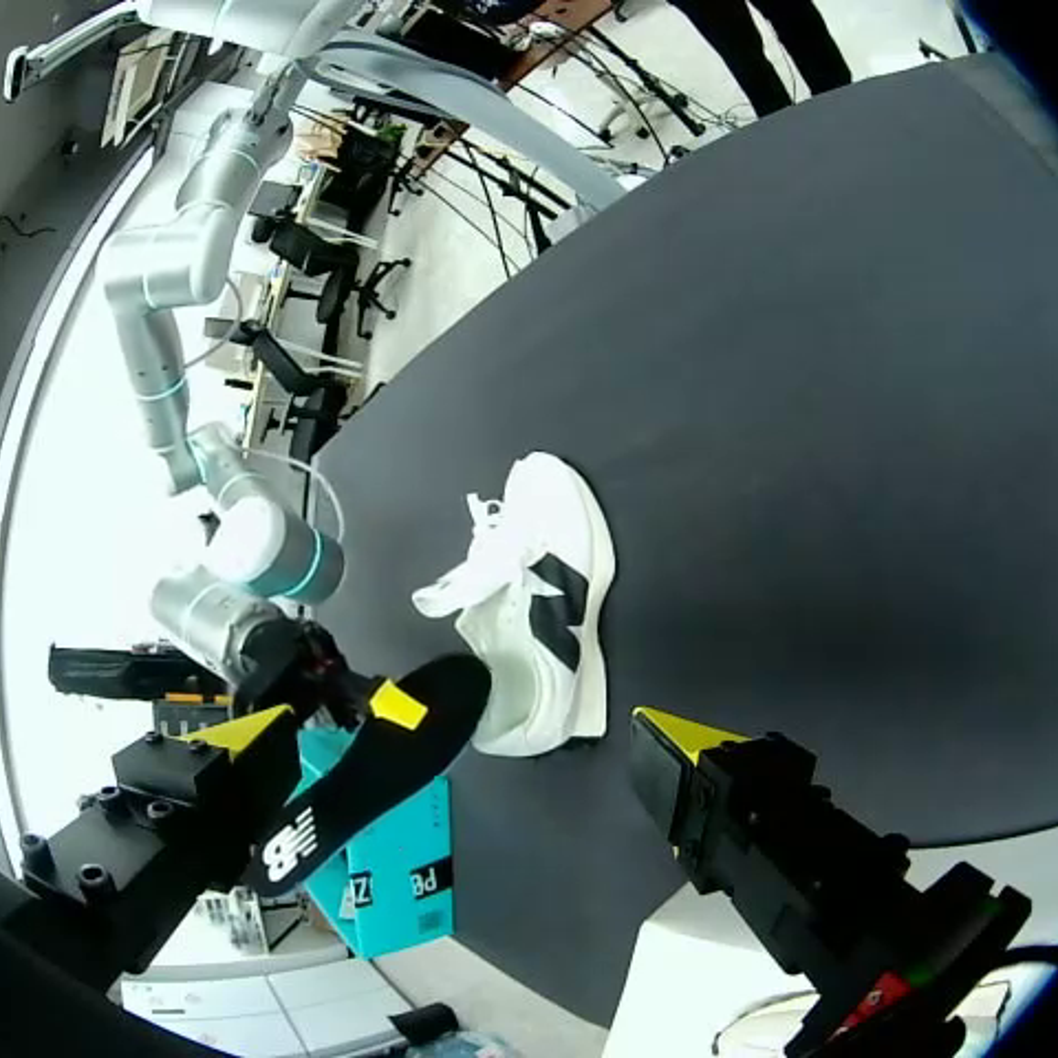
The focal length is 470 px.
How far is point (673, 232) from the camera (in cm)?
37.4
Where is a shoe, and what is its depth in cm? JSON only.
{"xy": [530, 583], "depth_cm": 39.2}
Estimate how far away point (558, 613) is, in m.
0.393
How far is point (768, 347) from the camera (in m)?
0.302
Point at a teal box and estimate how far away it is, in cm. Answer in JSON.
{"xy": [384, 891], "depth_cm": 48.8}
